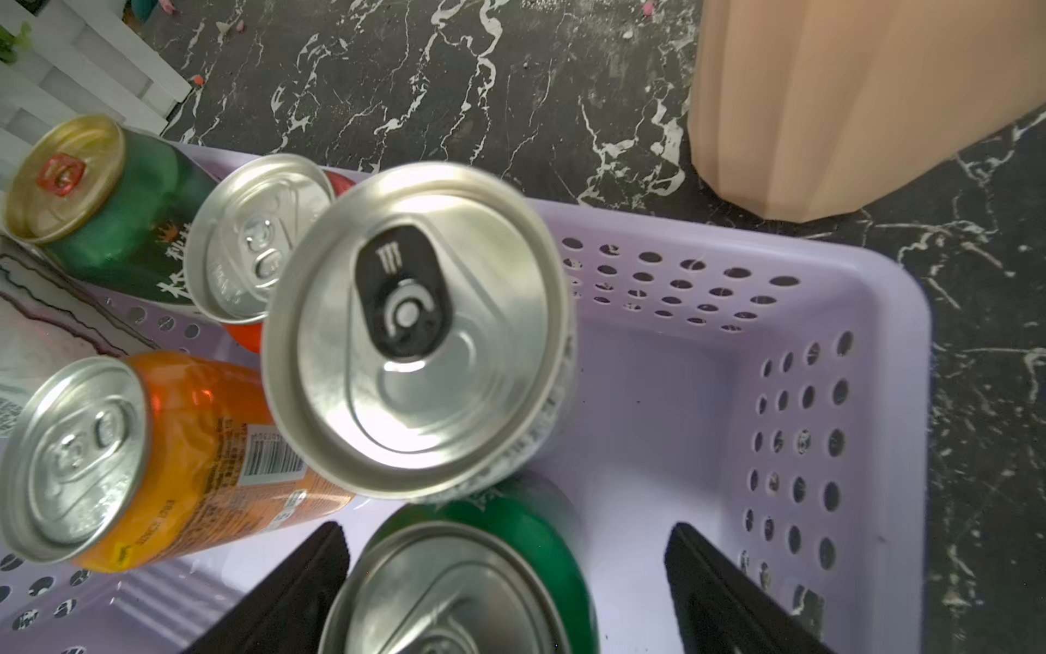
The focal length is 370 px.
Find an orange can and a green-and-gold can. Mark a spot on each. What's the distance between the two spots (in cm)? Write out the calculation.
Orange can: pixel (150, 466), depth ≈ 10.6 cm
Green-and-gold can: pixel (107, 196), depth ≈ 14.1 cm
Difference across the image ≈ 10.0 cm
Depth difference = 14.1 − 10.6 = 3.5 cm
Straight-line distance = √(difference across the image² + depth difference²) = √(10.0² + 3.5²) = 10.6 cm
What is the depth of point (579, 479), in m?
0.186
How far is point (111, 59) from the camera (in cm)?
30.1
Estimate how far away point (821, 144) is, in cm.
13.8
